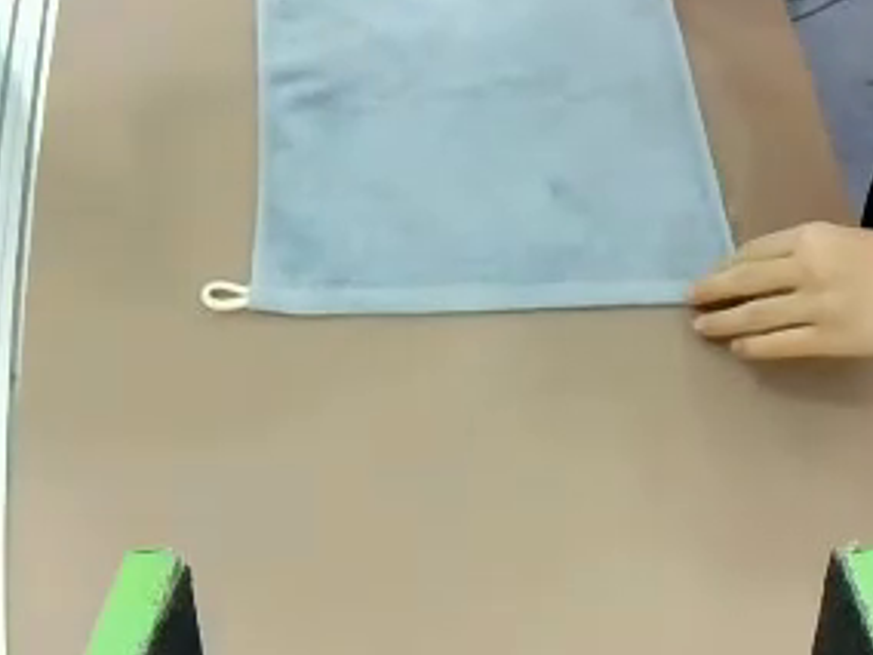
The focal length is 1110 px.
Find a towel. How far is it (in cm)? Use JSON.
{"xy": [484, 136], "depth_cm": 79.9}
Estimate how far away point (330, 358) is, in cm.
70.8
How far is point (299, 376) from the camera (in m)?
0.70
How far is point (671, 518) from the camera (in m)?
0.69
